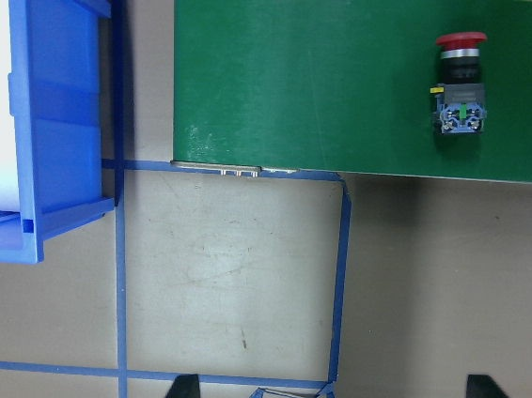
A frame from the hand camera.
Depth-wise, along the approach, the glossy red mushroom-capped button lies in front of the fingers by 20.7cm.
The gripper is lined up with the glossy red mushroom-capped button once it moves 11.5cm to the right and 18.4cm up.
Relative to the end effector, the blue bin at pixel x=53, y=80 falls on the left.
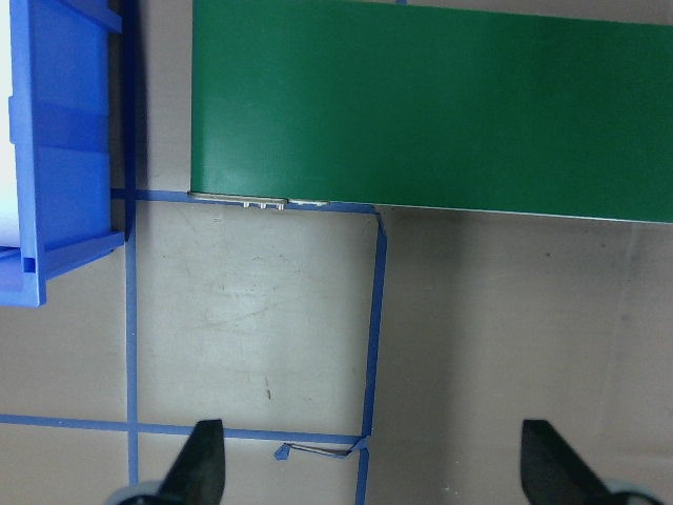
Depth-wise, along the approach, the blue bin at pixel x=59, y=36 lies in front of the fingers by 21.3cm.
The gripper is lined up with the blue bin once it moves 21.7cm to the left and 19.3cm up.
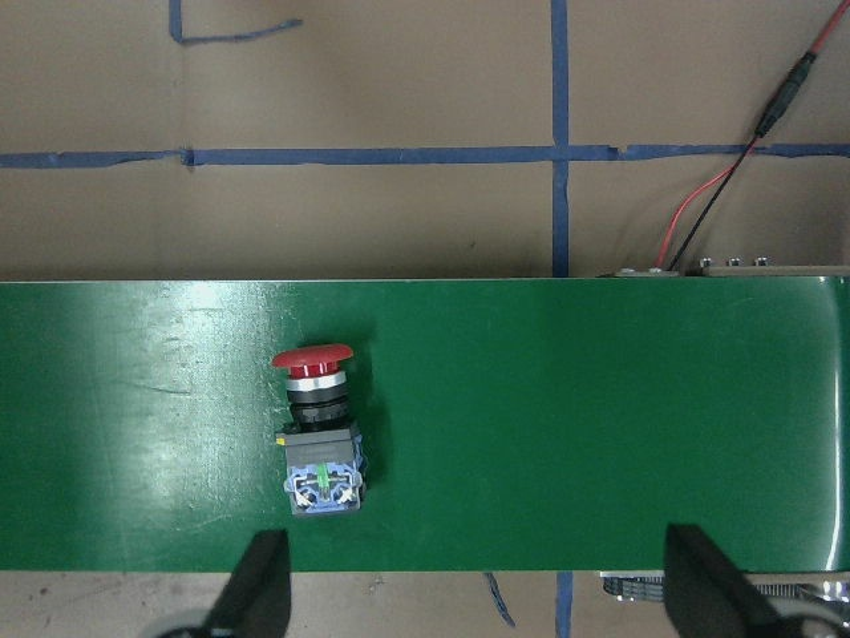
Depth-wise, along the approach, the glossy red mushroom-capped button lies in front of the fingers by 14.0cm.
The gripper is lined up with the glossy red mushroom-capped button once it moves 6.9cm to the left and 2.2cm up.
